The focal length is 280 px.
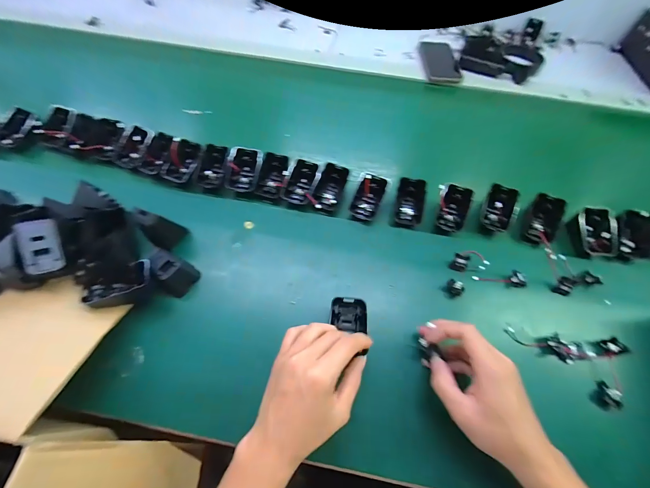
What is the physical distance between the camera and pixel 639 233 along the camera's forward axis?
16.49 inches

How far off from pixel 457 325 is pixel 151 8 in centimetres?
101.3

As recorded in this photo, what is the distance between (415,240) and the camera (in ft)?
1.40

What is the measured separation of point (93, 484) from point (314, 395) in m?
0.23

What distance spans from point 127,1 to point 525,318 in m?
1.13

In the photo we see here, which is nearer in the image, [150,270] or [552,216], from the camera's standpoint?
[150,270]

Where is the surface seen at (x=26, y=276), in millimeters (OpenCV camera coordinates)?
(-325, 36, 310)

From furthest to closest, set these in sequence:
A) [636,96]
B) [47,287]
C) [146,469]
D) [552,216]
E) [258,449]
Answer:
[636,96] > [552,216] > [47,287] > [146,469] > [258,449]

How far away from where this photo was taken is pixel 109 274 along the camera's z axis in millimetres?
352

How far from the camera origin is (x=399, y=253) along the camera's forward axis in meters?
0.41

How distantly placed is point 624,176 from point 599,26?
453mm

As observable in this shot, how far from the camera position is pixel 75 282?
0.34 metres

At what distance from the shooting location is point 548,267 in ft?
1.30

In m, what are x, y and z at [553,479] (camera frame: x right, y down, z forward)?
(0.190, 0.195, 0.236)

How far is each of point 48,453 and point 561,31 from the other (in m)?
1.25

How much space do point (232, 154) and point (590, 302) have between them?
553 millimetres

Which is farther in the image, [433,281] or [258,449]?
[433,281]

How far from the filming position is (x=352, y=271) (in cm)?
39.8

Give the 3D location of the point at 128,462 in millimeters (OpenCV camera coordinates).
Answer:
(-201, 223, 291)

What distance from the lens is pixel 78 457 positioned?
0.846 ft

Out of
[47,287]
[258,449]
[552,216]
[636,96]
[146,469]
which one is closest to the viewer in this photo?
[258,449]

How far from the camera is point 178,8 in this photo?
0.75 metres

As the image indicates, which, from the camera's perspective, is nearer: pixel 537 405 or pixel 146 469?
pixel 146 469
